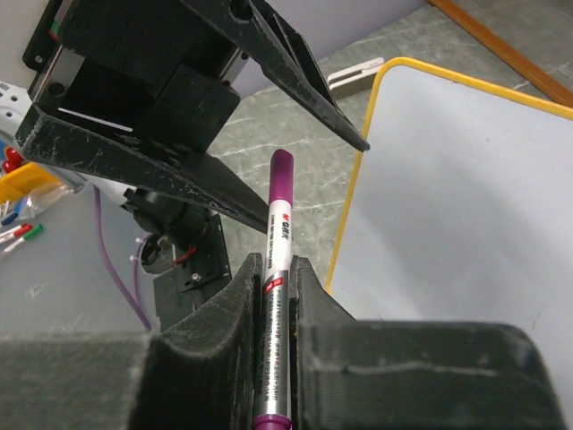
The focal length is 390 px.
Quick one: depth of the spot at (x=222, y=226)? (Unit: centimetres) A rough figure will do. -> About 62 centimetres from the camera.
What distance separates the spot at (x=239, y=384) from the spot at (x=114, y=136)? (Unit: centimetres) A rough figure will do. -> I'd say 13 centimetres.
How far away does the spot at (x=215, y=262) sit from the point where this was shot? (Unit: centimetres) A rough figure will do. -> It's 57 centimetres away.
Seen from the camera, which is farther off, the spot at (x=459, y=182) or the spot at (x=239, y=384)? -> The spot at (x=459, y=182) is deeper.
